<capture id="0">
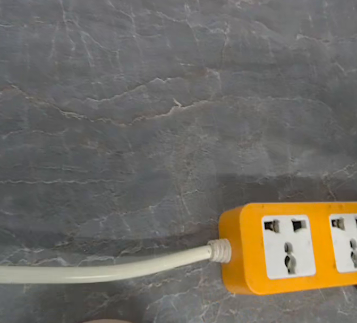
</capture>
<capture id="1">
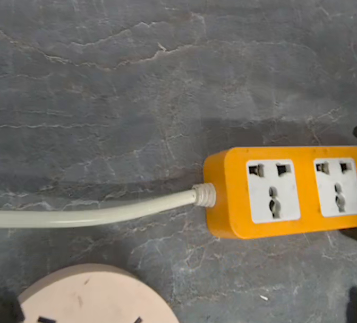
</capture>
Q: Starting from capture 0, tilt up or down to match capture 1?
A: down
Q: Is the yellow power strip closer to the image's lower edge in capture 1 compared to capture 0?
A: no
